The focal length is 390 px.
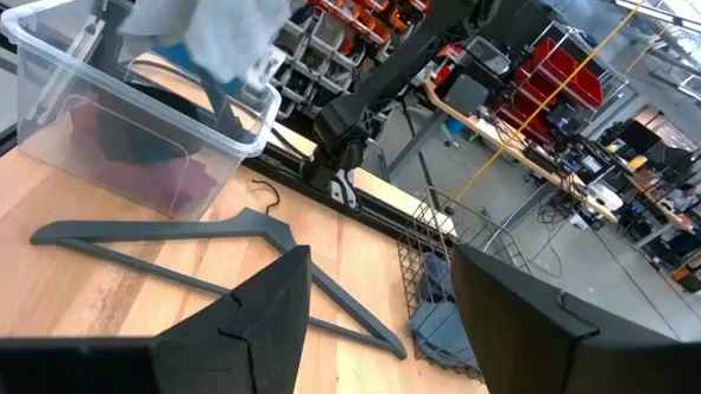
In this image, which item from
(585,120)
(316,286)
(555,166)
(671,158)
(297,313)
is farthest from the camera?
(585,120)

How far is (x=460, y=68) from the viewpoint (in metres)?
2.209

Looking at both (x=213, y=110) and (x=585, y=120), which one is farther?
(x=585, y=120)

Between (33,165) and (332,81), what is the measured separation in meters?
1.947

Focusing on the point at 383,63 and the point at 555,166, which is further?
the point at 555,166

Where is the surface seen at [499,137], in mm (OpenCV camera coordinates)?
(925, -372, 2392)

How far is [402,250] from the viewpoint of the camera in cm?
72.4

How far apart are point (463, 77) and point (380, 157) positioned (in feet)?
3.511

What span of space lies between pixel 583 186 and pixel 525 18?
2.823 meters

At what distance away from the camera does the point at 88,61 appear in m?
0.499

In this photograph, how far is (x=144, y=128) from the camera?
0.393 meters

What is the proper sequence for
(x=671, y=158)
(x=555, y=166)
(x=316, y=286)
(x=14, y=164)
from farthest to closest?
(x=671, y=158) → (x=555, y=166) → (x=316, y=286) → (x=14, y=164)

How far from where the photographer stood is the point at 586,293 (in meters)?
3.188

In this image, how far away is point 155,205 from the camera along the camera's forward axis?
1.522ft

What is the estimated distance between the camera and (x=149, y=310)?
37.9 cm

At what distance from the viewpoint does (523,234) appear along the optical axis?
3372 millimetres

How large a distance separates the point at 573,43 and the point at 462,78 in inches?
135.20

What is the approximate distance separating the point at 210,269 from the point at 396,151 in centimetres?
308.0

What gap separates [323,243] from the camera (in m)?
0.608

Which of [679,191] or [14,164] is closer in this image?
[14,164]

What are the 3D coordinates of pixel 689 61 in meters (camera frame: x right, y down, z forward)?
(3.750, -1.506, 4.274)

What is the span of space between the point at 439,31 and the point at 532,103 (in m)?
5.061

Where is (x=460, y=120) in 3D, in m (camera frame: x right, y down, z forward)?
(0.657, -0.459, 2.305)
